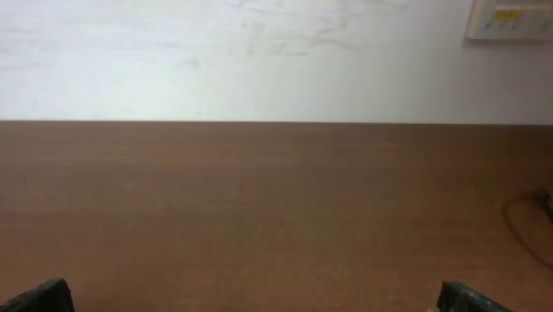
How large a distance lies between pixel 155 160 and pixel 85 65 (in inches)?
8.20

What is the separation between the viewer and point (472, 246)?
0.37 m

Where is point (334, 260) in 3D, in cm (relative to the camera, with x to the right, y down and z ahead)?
(5.4, 9.8, 34.6)

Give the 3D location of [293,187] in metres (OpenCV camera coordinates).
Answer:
(0.020, 0.039, 0.456)

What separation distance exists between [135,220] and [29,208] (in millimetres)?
127

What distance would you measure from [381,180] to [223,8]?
1.080 ft

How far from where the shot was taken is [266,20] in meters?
0.56

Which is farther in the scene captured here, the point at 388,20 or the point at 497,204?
the point at 388,20

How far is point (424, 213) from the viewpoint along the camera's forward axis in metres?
0.42

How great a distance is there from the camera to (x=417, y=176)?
491 millimetres

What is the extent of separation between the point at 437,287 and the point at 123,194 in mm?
343

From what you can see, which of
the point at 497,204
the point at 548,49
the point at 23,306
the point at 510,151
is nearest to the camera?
the point at 23,306

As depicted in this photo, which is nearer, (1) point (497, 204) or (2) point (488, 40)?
(1) point (497, 204)

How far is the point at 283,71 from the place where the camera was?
59.3cm

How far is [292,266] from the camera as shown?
0.34 meters

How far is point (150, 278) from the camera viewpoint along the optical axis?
316mm

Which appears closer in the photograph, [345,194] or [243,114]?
[345,194]

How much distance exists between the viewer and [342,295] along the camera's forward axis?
310 mm

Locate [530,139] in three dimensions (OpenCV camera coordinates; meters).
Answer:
(0.400, -0.026, 0.607)

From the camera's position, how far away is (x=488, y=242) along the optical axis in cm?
38.0

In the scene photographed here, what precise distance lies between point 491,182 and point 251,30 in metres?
0.39

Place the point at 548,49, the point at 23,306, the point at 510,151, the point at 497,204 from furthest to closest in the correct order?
the point at 548,49
the point at 510,151
the point at 497,204
the point at 23,306

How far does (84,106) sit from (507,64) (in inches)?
26.93
